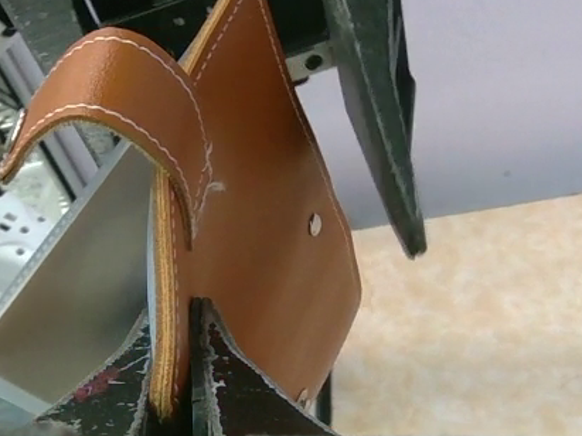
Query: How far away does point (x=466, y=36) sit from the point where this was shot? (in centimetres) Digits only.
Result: 61.7
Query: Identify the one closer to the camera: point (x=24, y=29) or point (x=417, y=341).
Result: point (x=24, y=29)
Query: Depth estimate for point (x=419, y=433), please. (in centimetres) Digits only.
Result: 51.5
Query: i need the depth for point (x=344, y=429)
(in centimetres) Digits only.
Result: 53.4
